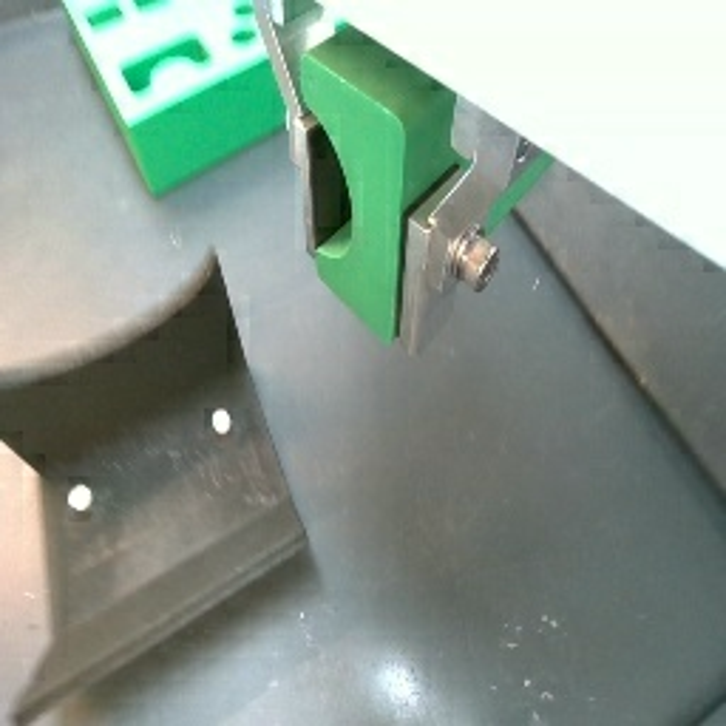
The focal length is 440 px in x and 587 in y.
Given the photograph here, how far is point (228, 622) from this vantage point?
0.211m

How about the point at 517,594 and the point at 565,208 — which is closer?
the point at 517,594

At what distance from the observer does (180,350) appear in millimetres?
232

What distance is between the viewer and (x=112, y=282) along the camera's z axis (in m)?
0.304

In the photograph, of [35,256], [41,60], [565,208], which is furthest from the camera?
[41,60]

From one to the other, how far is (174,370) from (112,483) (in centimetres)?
5.5

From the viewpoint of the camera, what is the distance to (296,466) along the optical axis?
0.805 ft

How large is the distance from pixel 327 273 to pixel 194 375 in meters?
0.134

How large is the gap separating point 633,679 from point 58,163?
0.464 meters

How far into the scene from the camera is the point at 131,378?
22.8 cm

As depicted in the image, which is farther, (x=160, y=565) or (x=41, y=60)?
(x=41, y=60)

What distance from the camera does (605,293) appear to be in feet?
0.898

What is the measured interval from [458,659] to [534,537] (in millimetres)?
62

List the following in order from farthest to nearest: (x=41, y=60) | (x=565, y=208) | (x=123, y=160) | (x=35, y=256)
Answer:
(x=41, y=60)
(x=123, y=160)
(x=35, y=256)
(x=565, y=208)

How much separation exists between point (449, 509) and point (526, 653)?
2.39 inches

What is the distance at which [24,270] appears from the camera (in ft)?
1.014

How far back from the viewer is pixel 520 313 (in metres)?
0.289

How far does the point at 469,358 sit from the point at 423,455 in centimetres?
5.9

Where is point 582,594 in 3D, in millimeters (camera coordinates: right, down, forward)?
(112, 85, 215)

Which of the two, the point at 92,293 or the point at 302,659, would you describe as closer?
the point at 302,659

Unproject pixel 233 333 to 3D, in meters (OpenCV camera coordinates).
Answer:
(-0.067, -0.012, 0.246)

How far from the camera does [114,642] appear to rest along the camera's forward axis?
0.581 feet

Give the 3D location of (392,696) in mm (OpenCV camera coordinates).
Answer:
(17, 113, 198)
